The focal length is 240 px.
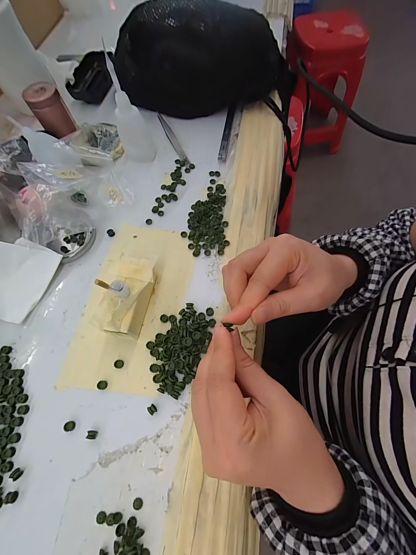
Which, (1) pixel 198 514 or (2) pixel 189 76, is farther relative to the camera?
(2) pixel 189 76

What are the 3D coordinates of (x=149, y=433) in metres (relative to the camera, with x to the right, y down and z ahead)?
(-0.055, 0.147, 0.216)

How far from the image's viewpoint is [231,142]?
0.374m

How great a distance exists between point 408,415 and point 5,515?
33.6 cm

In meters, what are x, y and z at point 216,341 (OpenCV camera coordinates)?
(0.006, 0.047, 0.169)

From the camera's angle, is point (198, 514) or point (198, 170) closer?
point (198, 514)

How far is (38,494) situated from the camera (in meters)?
0.202

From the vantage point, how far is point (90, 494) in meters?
0.200

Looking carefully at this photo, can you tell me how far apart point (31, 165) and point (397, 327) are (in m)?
0.418

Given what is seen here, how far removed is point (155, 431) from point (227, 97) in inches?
18.59

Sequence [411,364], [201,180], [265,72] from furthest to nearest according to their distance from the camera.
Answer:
1. [265,72]
2. [201,180]
3. [411,364]

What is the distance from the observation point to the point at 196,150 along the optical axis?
1.199 ft

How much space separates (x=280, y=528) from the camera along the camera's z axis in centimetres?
15.2

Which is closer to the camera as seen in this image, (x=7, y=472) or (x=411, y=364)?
(x=411, y=364)

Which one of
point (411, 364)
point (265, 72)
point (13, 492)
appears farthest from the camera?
point (265, 72)

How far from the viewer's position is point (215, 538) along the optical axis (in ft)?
0.574

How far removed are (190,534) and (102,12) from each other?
0.993m

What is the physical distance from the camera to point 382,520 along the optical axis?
14.3 centimetres

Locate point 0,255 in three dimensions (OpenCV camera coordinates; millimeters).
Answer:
(-237, -24, 283)

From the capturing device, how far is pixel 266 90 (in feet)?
1.358

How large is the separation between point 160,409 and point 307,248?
200 millimetres

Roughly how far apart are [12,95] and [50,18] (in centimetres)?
32.1

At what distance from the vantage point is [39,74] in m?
0.394
